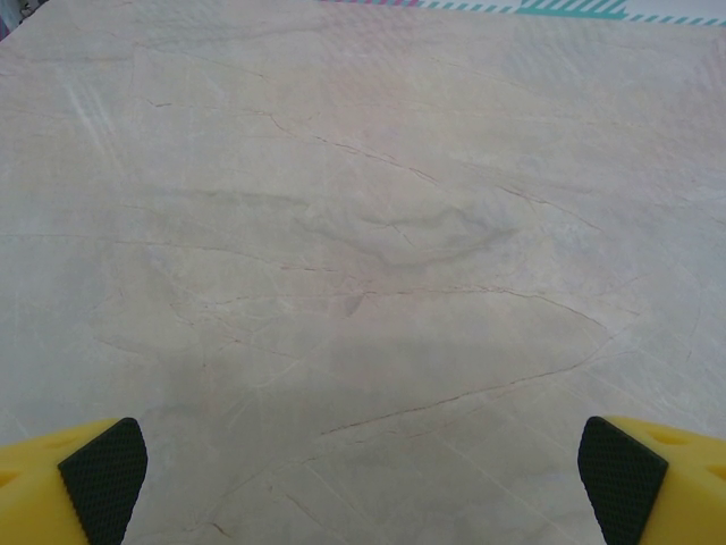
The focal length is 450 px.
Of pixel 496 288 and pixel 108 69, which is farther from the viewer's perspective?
pixel 108 69

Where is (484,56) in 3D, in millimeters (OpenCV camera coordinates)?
(89, -150, 305)

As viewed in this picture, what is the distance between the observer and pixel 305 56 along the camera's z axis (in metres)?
0.298

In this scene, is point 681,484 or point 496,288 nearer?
point 681,484

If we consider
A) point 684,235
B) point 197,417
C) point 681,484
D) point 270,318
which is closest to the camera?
point 681,484

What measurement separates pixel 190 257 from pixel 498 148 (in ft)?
0.559

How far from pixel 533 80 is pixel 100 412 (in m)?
0.301

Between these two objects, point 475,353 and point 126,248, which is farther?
point 126,248

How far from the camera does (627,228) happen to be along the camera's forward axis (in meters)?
0.210

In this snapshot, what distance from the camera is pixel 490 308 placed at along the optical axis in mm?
181

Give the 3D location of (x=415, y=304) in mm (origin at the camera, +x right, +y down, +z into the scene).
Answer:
(24, 12, 180)

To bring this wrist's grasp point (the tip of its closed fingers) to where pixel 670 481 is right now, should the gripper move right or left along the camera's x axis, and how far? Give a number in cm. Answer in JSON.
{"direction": "right", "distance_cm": 4.8}

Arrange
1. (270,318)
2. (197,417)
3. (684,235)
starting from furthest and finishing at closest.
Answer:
1. (684,235)
2. (270,318)
3. (197,417)

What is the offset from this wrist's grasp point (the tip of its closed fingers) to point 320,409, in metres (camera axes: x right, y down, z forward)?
(-0.013, 0.011, 0.061)

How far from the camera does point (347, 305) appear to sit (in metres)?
0.179

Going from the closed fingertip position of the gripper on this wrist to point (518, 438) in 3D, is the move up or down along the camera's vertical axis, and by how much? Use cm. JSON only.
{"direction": "down", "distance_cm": 2.0}

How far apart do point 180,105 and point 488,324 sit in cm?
21.3

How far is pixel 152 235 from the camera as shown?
0.198 meters

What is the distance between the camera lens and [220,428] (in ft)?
0.487

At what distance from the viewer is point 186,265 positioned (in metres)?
0.189

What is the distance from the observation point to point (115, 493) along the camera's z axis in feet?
0.276

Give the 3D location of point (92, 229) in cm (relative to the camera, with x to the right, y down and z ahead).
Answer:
(-11.9, -2.0, 20.0)

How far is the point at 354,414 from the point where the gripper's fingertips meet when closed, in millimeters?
61

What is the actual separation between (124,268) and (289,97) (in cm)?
14.4

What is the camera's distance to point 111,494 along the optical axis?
0.083 m

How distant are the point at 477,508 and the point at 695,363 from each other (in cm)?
10.4

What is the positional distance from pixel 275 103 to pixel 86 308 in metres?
0.155
